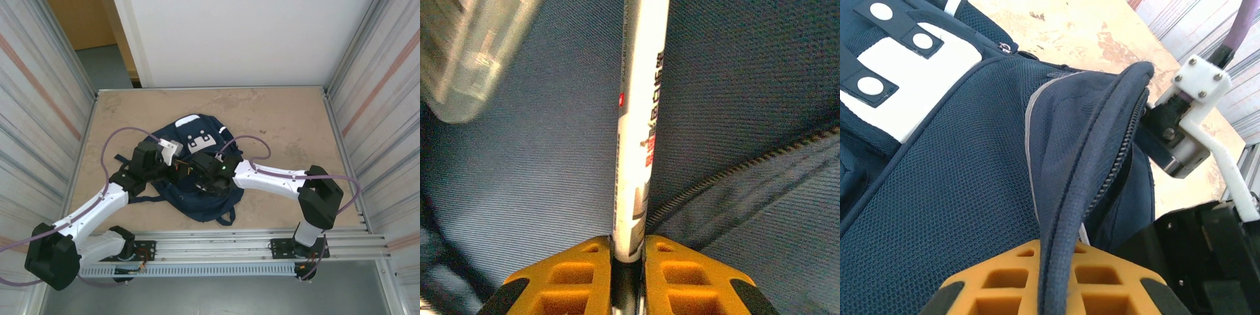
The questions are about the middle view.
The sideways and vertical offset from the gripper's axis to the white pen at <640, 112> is 0.002 m right and 0.054 m up.
